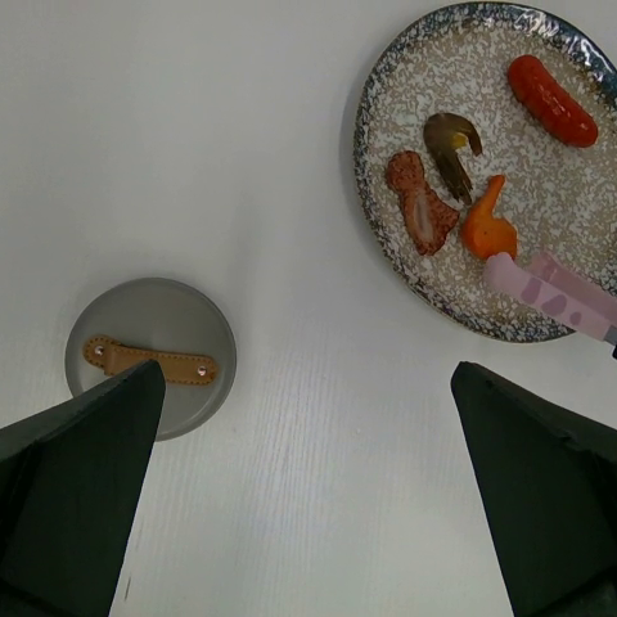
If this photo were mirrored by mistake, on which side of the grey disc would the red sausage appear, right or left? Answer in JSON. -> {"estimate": "left"}
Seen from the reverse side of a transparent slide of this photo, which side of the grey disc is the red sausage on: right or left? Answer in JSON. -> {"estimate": "left"}
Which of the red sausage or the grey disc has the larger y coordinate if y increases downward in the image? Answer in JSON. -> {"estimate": "the grey disc"}
